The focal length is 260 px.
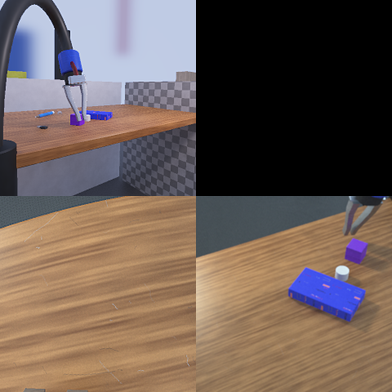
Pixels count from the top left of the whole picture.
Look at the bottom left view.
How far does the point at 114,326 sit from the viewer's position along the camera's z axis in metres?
0.14

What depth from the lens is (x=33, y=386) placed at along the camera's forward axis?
0.14m

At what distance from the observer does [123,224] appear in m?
0.15

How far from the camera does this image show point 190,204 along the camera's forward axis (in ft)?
0.51

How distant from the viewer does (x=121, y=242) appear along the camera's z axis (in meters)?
0.15

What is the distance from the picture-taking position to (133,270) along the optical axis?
0.487 feet

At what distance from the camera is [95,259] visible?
5.95 inches
